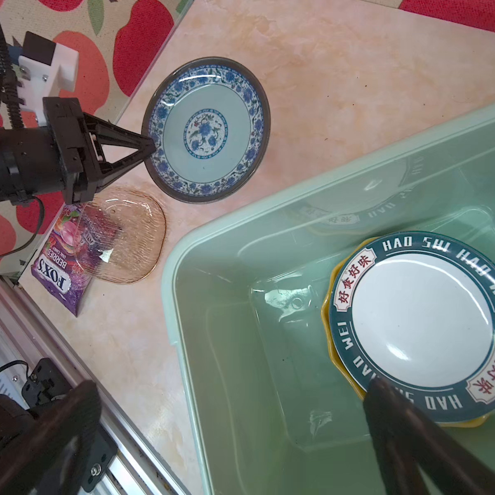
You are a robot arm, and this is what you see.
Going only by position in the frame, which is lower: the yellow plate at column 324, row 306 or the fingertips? the fingertips
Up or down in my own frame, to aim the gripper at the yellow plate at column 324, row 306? down
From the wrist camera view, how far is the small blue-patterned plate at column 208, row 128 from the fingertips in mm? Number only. 277
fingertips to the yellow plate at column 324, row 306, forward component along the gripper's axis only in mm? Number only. 202
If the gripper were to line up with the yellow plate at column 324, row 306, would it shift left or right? right
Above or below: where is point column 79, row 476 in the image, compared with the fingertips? below
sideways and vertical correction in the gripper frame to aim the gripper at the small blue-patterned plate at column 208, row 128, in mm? 23 left; 49 up
